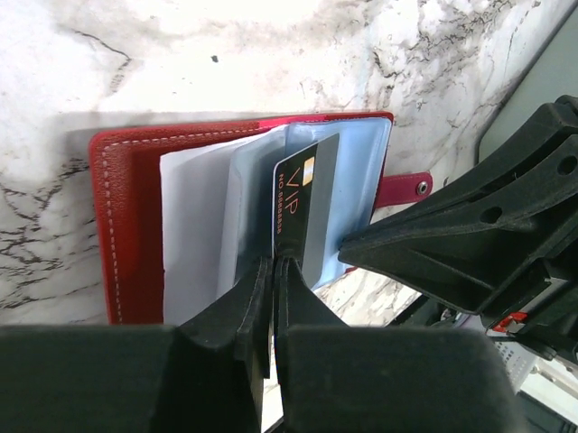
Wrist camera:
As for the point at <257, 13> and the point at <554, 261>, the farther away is the point at <554, 261>.
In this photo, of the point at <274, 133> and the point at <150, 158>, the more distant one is the point at <274, 133>.
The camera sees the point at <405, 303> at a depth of 360 millimeters.
